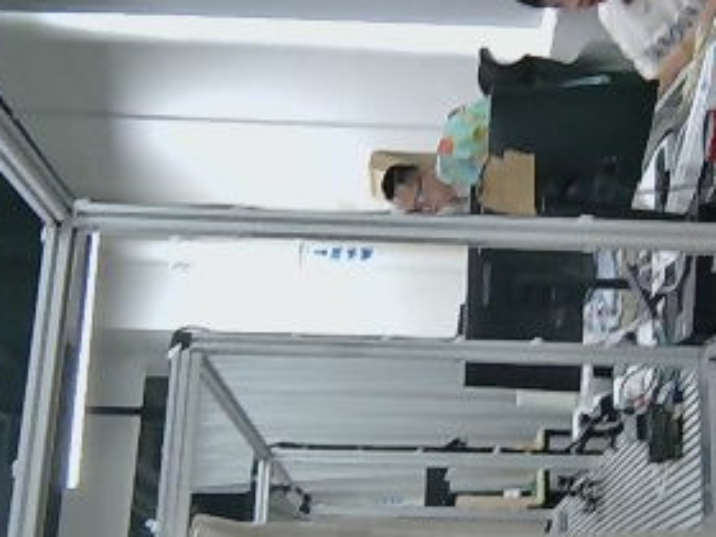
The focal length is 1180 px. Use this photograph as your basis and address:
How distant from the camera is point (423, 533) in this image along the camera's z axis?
2021 mm

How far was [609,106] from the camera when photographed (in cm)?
226.8

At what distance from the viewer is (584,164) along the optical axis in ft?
7.772

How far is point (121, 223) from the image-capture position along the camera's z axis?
1543mm

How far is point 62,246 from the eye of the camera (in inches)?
59.58

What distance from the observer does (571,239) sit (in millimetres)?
1502
